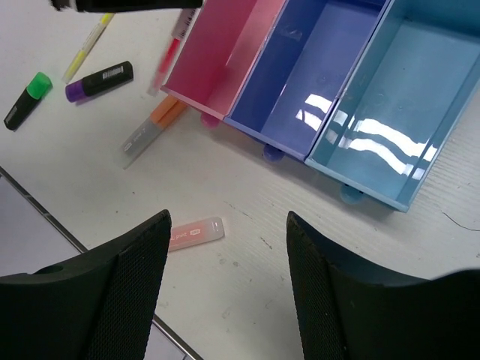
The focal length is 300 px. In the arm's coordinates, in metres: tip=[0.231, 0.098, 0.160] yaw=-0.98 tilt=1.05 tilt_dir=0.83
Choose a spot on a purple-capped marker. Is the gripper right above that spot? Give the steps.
Purple-capped marker: pixel (97, 81)
Where the gripper would land: (290, 219)
Gap right in the picture ≈ -0.250 m
Gap up in the picture ≈ 0.177 m
Picture right, in the arm's axes = (cos(yaw), sin(yaw)) = (cos(-0.98), sin(-0.98)) = (0.557, -0.830)
Picture up, in the arm's axes = (-sin(yaw), cos(yaw)) = (0.830, 0.557)
Move = gap right * picture right + gap up * picture up = -0.250 * (0.557, -0.830) + 0.177 * (0.830, 0.557) = (0.008, 0.306) m
Target = tip + move = (0.231, 0.098) + (0.008, 0.306) = (0.239, 0.404) m
Length of the move = sqrt(0.008^2 + 0.306^2) = 0.306 m
Lined up (within 0.02 m)? 0.306 >= 0.02, so no
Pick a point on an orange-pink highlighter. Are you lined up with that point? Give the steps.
Orange-pink highlighter: pixel (193, 232)
Where the gripper would land: (290, 219)
Gap right in the picture ≈ -0.101 m
Gap up in the picture ≈ -0.014 m
Picture right, in the arm's axes = (cos(yaw), sin(yaw)) = (cos(-0.98), sin(-0.98)) = (0.557, -0.830)
Picture up, in the arm's axes = (-sin(yaw), cos(yaw)) = (0.830, 0.557)
Move = gap right * picture right + gap up * picture up = -0.101 * (0.557, -0.830) + (-0.014) * (0.830, 0.557) = (-0.068, 0.076) m
Target = tip + move = (0.231, 0.098) + (-0.068, 0.076) = (0.163, 0.174) m
Length of the move = sqrt((-0.068)^2 + 0.076^2) = 0.102 m
Lined up (within 0.02 m)? 0.102 >= 0.02, so no
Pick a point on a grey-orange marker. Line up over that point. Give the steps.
Grey-orange marker: pixel (150, 129)
Where the gripper would land: (290, 219)
Gap right in the picture ≈ -0.163 m
Gap up in the picture ≈ 0.103 m
Picture right, in the arm's axes = (cos(yaw), sin(yaw)) = (cos(-0.98), sin(-0.98)) = (0.557, -0.830)
Picture up, in the arm's axes = (-sin(yaw), cos(yaw)) = (0.830, 0.557)
Move = gap right * picture right + gap up * picture up = -0.163 * (0.557, -0.830) + 0.103 * (0.830, 0.557) = (-0.005, 0.193) m
Target = tip + move = (0.231, 0.098) + (-0.005, 0.193) = (0.226, 0.291) m
Length of the move = sqrt((-0.005)^2 + 0.193^2) = 0.193 m
Already lined up (within 0.02 m)? 0.193 >= 0.02, so no
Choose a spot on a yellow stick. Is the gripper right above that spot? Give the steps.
Yellow stick: pixel (86, 46)
Where the gripper would land: (290, 219)
Gap right in the picture ≈ -0.291 m
Gap up in the picture ≈ 0.242 m
Picture right, in the arm's axes = (cos(yaw), sin(yaw)) = (cos(-0.98), sin(-0.98)) = (0.557, -0.830)
Picture up, in the arm's axes = (-sin(yaw), cos(yaw)) = (0.830, 0.557)
Move = gap right * picture right + gap up * picture up = -0.291 * (0.557, -0.830) + 0.242 * (0.830, 0.557) = (0.039, 0.376) m
Target = tip + move = (0.231, 0.098) + (0.039, 0.376) = (0.270, 0.474) m
Length of the move = sqrt(0.039^2 + 0.376^2) = 0.378 m
Lined up (within 0.02 m)? 0.378 >= 0.02, so no
